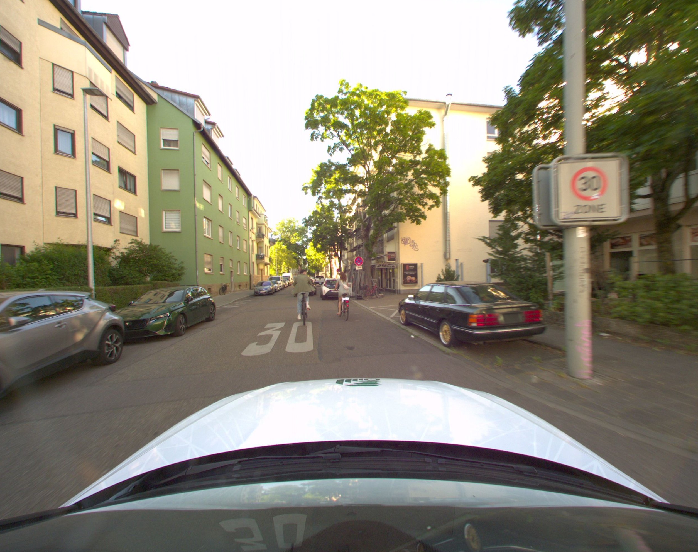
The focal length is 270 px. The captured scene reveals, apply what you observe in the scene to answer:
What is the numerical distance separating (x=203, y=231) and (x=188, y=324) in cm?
1534

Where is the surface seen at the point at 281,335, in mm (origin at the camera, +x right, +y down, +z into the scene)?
(-1774, 1548, 7215)

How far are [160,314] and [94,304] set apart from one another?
89.7 inches

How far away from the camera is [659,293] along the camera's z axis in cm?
504

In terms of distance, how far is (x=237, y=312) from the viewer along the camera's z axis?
12864mm

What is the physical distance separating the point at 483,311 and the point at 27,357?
23.1ft

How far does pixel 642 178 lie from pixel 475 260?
17.3 meters

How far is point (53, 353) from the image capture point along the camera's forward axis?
4218mm

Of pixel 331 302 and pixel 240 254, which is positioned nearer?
pixel 331 302

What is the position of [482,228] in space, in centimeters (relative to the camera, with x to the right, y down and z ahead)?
(1068, -371, 2126)

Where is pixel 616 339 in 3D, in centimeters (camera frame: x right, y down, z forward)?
(575, 134, 568)

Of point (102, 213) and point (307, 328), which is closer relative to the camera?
point (307, 328)

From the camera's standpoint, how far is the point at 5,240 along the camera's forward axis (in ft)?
34.1

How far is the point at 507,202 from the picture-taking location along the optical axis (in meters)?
8.13

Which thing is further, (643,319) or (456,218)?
(456,218)

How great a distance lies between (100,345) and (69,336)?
88 cm

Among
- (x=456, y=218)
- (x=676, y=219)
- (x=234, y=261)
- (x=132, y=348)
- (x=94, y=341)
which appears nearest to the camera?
(x=94, y=341)

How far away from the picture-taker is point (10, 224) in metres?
10.6

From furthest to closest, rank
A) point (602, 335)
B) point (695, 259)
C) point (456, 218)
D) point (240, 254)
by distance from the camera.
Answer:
point (240, 254), point (456, 218), point (695, 259), point (602, 335)

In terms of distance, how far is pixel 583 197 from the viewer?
3798 mm

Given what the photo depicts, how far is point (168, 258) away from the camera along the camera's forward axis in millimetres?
15929

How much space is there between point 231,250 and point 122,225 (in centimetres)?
1279

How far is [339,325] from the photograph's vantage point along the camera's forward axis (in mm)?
8803
